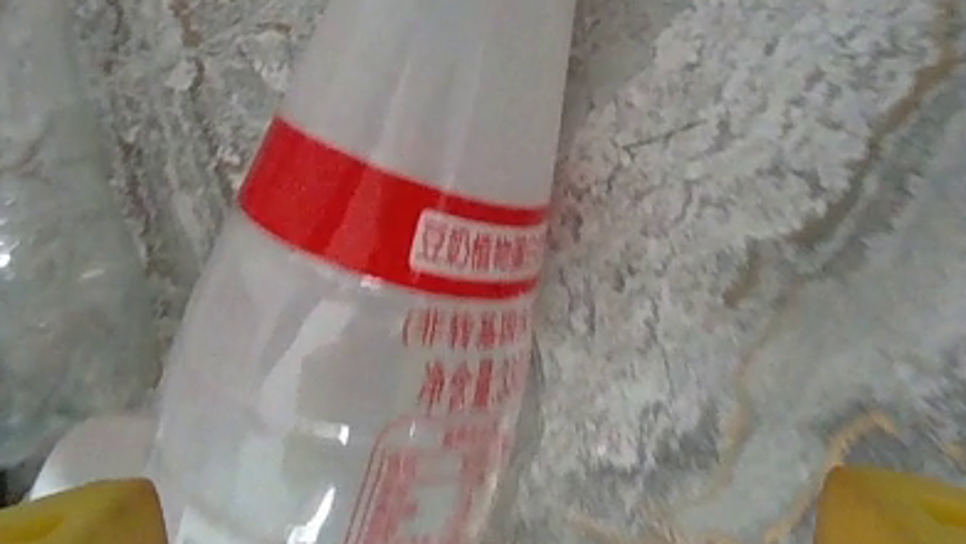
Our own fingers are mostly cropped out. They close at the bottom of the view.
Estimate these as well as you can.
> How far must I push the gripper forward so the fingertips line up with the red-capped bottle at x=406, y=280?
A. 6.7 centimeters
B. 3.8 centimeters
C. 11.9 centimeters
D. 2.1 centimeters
B.
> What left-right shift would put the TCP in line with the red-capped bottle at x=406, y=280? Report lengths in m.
left by 0.011 meters
